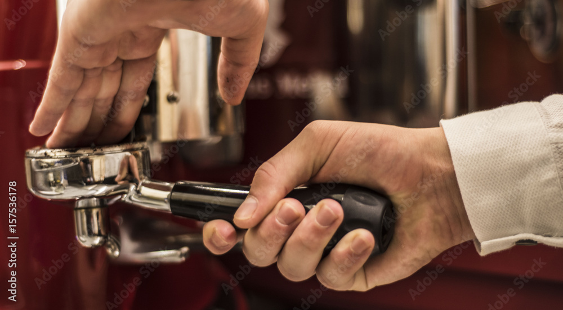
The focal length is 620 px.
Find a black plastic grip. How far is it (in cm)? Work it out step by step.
Location: (310, 195)
Opposite edges: (171, 195), (391, 215)
Apparent size = sqrt((391 - 171)^2 + (215 - 195)^2) = 221 px
Physical size: about 12.2 cm
Depth = focal length * physical size / apparent size = 620 * 12.2 / 221 = 34.2 cm
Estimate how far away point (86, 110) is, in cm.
36.5
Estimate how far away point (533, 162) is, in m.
0.37
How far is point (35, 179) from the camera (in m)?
0.34
